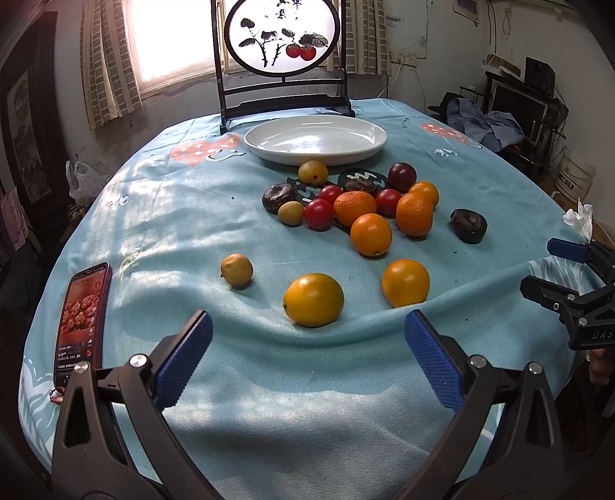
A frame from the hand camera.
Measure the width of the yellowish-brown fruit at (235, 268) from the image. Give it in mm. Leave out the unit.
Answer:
27
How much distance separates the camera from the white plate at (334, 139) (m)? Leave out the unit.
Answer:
0.425
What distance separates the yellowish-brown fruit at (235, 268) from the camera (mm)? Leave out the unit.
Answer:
184
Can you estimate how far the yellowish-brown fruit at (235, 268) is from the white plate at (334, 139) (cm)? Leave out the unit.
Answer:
34.4
